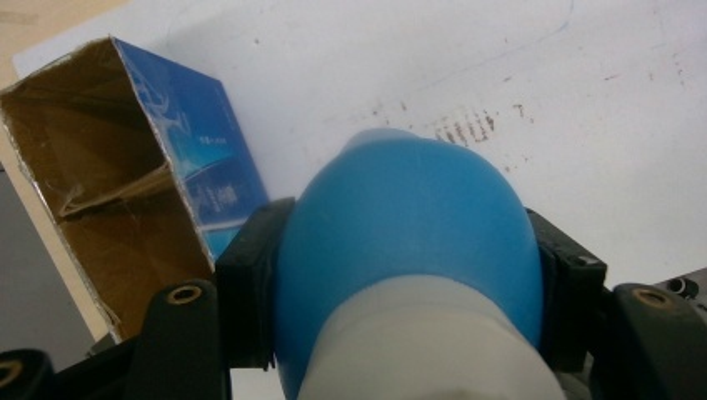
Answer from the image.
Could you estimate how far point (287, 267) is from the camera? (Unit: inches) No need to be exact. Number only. 3
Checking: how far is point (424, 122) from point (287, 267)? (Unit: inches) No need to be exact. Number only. 14
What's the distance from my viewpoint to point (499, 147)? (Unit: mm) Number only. 397
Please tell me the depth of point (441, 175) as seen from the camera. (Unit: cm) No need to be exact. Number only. 8
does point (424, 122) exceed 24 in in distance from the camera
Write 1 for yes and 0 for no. 0
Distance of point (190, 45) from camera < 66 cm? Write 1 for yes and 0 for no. 1
